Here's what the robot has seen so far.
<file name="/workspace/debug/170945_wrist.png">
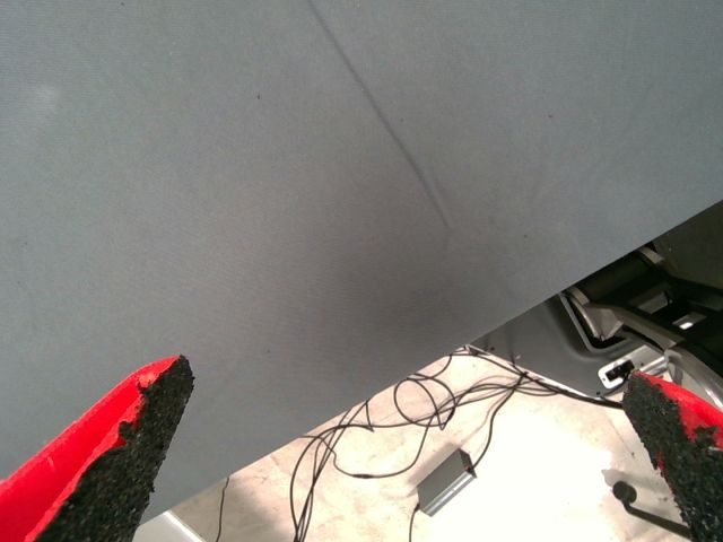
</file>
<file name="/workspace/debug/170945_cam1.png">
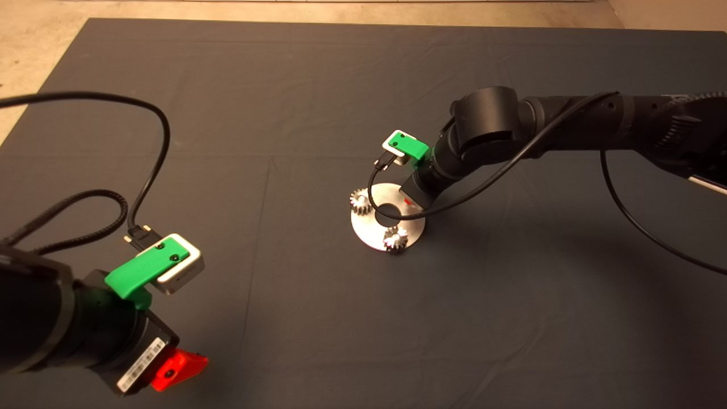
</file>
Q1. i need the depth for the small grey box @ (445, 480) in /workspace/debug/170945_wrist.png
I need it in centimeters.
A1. around 138.7cm

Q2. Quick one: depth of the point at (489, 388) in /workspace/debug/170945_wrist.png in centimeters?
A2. around 133.8cm

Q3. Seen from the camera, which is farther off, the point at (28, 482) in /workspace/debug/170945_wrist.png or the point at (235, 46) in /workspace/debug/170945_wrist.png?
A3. the point at (235, 46) in /workspace/debug/170945_wrist.png

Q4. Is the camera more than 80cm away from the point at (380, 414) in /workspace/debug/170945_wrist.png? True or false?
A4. true

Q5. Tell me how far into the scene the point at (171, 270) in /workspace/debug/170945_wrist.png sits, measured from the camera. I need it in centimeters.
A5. around 23.8cm

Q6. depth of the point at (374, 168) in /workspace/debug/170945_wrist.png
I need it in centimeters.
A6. around 22.3cm

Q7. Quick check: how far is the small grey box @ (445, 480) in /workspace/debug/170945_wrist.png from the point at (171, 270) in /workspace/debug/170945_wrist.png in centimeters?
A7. around 136.7cm

